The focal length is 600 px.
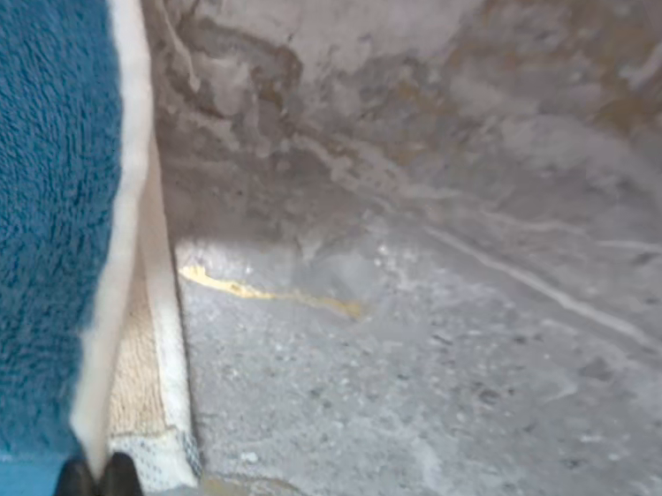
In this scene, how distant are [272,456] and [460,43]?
9.7cm

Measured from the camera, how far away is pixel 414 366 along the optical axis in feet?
0.49

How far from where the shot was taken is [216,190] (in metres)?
0.13

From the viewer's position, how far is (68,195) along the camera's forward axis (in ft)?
0.38

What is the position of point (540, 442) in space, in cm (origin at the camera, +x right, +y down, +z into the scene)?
(3.9, 3.7, 15.9)

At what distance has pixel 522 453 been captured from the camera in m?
0.16

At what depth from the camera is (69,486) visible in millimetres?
82

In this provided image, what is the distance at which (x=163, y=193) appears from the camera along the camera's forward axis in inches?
4.93

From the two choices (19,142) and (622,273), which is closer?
(19,142)

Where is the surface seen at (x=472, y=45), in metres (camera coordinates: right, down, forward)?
(0.024, -0.035, 0.120)

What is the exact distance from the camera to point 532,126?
0.420 ft

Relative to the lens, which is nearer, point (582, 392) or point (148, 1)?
point (148, 1)

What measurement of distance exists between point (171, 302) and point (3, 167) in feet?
0.16

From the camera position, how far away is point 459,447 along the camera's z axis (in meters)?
0.16

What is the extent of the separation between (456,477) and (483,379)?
0.081 ft

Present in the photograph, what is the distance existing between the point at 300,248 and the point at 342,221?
0.033ft

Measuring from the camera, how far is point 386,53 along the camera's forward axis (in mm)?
119

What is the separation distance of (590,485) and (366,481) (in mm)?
44

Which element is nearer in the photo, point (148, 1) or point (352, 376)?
point (148, 1)

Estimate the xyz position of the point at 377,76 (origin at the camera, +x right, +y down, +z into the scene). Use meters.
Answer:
(0.008, -0.031, 0.121)

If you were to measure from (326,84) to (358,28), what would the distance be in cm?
1.1
